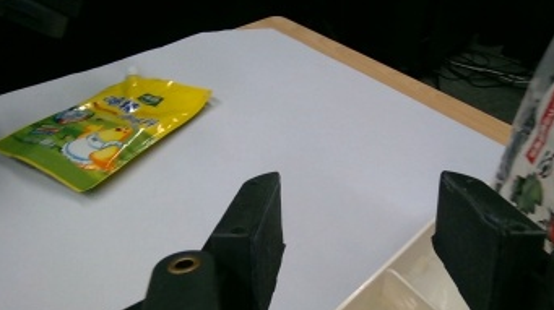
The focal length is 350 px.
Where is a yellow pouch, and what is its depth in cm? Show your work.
Pixel: (80, 145)
Opposite edges: (38, 167), (199, 88)
Span in the image = sqrt((199 - 38)^2 + (167 - 88)^2) = 179 px
Real span ≈ 20.3 cm
Distance from the camera = focal length * real span / span in the image = 350 * 20.3 / 179 = 39.7 cm
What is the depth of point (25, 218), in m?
0.337
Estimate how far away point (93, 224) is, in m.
0.334
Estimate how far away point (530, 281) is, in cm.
7.1
